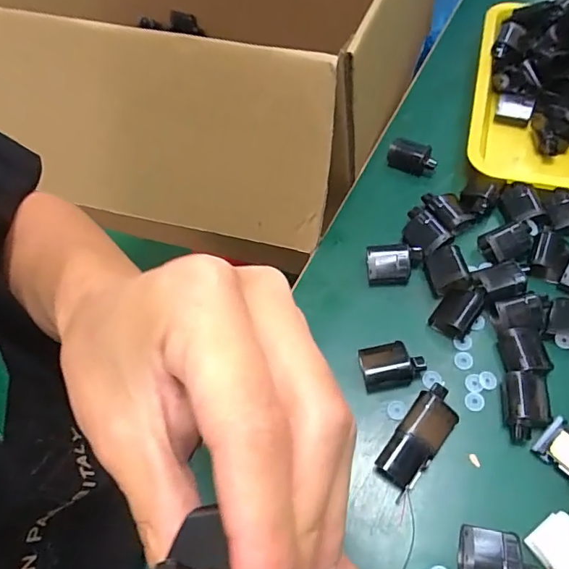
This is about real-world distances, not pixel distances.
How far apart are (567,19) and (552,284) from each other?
349 mm

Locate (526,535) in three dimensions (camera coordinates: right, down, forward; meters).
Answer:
(0.184, 0.191, 0.316)

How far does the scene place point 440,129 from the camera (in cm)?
58.1

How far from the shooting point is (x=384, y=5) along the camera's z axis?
696mm

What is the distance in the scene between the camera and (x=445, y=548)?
0.326 metres

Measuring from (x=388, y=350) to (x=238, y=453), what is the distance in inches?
12.78

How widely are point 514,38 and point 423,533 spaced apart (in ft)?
2.006

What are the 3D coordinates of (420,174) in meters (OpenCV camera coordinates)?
(0.164, -0.126, 0.541)

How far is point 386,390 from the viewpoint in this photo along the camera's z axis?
1.319ft

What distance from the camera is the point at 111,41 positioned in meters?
0.504

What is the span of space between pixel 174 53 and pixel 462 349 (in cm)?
39.5

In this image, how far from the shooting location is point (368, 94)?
33.12 inches

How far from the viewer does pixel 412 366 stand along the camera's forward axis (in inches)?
15.60

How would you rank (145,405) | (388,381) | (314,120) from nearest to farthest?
1. (145,405)
2. (388,381)
3. (314,120)

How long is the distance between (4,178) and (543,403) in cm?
42.2

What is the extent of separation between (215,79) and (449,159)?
27.2 cm

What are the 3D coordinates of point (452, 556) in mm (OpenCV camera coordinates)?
(129, 207, 322)

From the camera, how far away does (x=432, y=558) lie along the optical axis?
324mm

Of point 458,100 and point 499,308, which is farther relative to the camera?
point 458,100

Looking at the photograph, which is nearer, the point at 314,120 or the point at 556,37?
the point at 314,120

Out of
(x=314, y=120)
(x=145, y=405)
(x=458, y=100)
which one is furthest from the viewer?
(x=458, y=100)

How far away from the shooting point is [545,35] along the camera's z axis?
56.8 cm

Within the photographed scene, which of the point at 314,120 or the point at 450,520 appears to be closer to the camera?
the point at 450,520
